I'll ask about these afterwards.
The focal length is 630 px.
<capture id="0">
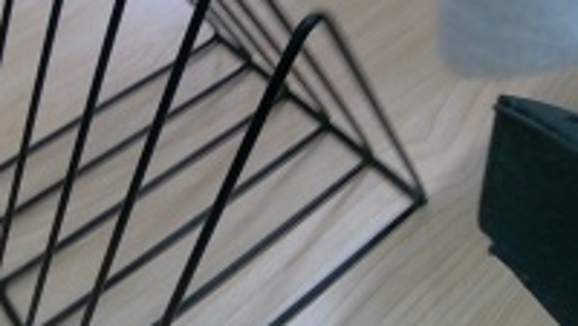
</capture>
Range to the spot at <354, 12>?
Approx. 40.7 centimetres
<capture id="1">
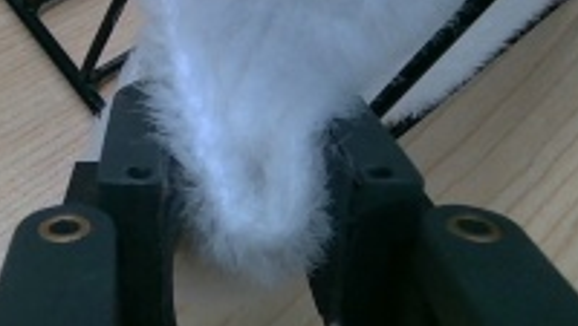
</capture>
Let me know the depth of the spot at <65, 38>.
Approx. 17.3 centimetres
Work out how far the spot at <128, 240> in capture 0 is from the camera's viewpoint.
Approx. 30.5 centimetres
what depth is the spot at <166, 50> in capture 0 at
Approx. 38.0 centimetres
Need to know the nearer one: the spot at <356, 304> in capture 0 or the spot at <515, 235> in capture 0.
The spot at <515, 235> in capture 0
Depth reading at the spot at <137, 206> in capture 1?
Approx. 7.7 centimetres
